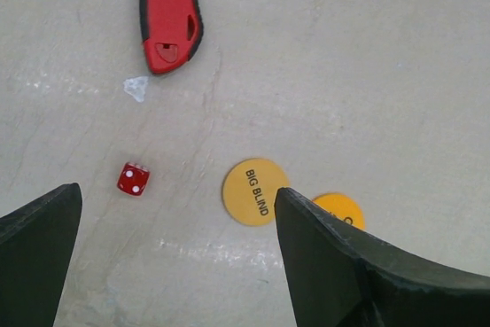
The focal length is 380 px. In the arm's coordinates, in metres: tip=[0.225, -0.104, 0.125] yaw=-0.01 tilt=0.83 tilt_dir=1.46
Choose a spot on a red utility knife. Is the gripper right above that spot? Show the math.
Red utility knife: pixel (168, 7)
Going straight down, the gripper lands at: (165, 163)
Gap right in the image ~ 0.001 m
Gap up in the image ~ 0.100 m
Image right, in the arm's axes = (cos(yaw), sin(yaw)) = (cos(-0.01), sin(-0.01)) = (1.000, -0.010)
Image up, in the arm's axes = (-sin(yaw), cos(yaw)) = (0.010, 1.000)
Move = gap right * image right + gap up * image up = 0.001 * (1.000, -0.010) + 0.100 * (0.010, 1.000) = (0.002, 0.100) m
Goal = tip + move = (0.225, -0.104) + (0.002, 0.100) = (0.227, -0.004) m
Length of the move = sqrt(0.002**2 + 0.100**2) = 0.100 m
Lined up (within 0.02 m)? 0.100 >= 0.02, so no
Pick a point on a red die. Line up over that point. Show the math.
Red die: pixel (135, 174)
Going straight down, the gripper lands at: (165, 163)
Gap right in the image ~ -0.020 m
Gap up in the image ~ -0.005 m
Image right, in the arm's axes = (cos(yaw), sin(yaw)) = (cos(-0.01), sin(-0.01)) = (1.000, -0.010)
Image up, in the arm's axes = (-sin(yaw), cos(yaw)) = (0.010, 1.000)
Move = gap right * image right + gap up * image up = -0.020 * (1.000, -0.010) + (-0.005) * (0.010, 1.000) = (-0.020, -0.005) m
Goal = tip + move = (0.225, -0.104) + (-0.020, -0.005) = (0.205, -0.109) m
Length of the move = sqrt((-0.020)**2 + (-0.005)**2) = 0.021 m
Lined up already (within 0.02 m)? 0.021 >= 0.02, so no
